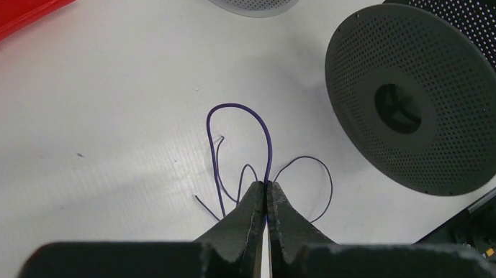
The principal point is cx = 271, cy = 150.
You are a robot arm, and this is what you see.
With the camera at the origin and axes x right, y down, z forward, what are the coordinates of the dark grey perforated spool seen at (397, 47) in cm?
=> (10.7, -8.8, 26.3)
